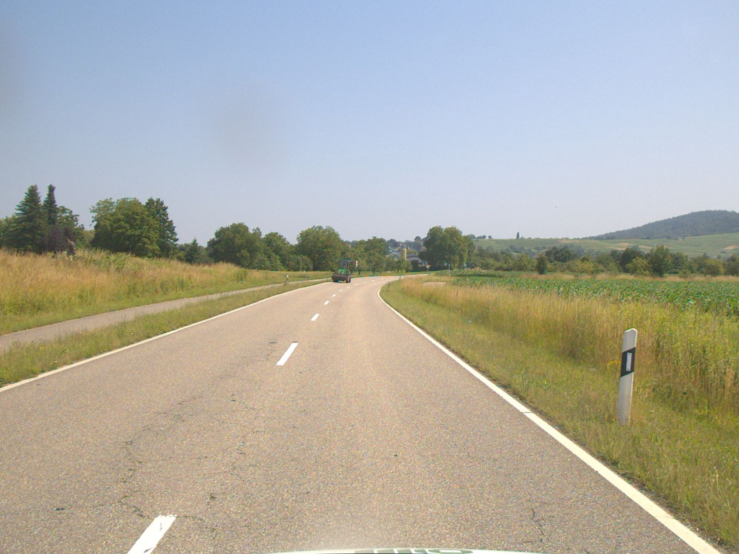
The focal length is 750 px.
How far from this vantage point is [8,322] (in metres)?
20.6

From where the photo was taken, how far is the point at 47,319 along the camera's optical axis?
22668mm

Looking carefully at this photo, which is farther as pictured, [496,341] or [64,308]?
[64,308]

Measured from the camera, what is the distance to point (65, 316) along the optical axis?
23861 millimetres

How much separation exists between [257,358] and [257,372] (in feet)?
6.67

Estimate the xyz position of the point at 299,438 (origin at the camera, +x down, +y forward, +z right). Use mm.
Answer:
(1437, 6959, -655)

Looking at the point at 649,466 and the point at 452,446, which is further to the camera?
the point at 452,446

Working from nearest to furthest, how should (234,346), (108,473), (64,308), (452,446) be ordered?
1. (108,473)
2. (452,446)
3. (234,346)
4. (64,308)

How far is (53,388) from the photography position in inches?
378

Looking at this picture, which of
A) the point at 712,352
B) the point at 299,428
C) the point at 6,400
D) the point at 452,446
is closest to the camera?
the point at 452,446

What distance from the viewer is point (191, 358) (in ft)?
42.8

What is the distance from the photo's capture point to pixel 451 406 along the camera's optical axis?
8792 millimetres

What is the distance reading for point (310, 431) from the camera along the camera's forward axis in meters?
7.26

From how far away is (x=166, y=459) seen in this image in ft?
19.8

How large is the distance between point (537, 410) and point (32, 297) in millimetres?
20357

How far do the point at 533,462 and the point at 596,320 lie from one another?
7.64 metres

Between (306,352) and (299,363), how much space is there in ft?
5.98

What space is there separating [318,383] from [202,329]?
951 cm

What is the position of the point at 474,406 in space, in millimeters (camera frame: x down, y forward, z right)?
(1444, 8713, 1226)

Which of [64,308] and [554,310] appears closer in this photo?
[554,310]

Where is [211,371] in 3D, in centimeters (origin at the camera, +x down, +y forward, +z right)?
(138, 1143, -241)

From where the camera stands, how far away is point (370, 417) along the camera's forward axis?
8016 millimetres

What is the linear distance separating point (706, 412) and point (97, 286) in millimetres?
27290
